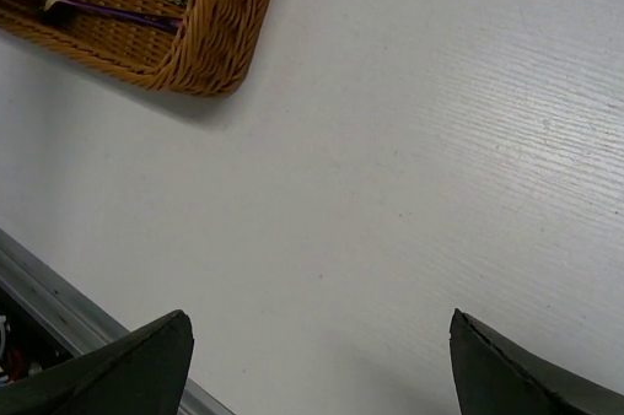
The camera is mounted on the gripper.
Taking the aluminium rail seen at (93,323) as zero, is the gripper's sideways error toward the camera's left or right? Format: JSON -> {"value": "right"}
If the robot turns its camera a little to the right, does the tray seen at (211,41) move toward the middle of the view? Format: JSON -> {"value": "no"}
